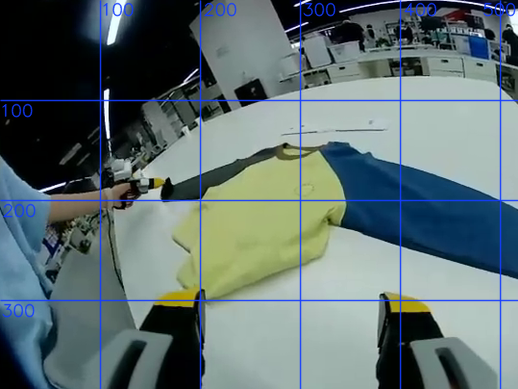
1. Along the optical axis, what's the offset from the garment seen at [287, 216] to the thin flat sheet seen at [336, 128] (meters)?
~0.170 m
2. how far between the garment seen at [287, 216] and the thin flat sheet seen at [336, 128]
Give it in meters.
~0.291 m
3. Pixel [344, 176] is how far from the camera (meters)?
~0.283 m
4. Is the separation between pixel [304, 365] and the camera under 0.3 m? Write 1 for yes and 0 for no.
1
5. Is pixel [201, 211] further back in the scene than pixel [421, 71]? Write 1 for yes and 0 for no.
0
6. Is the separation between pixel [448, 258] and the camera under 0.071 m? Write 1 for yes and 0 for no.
0
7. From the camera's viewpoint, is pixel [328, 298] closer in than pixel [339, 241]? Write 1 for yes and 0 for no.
1
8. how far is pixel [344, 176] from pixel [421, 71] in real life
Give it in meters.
~4.787 m
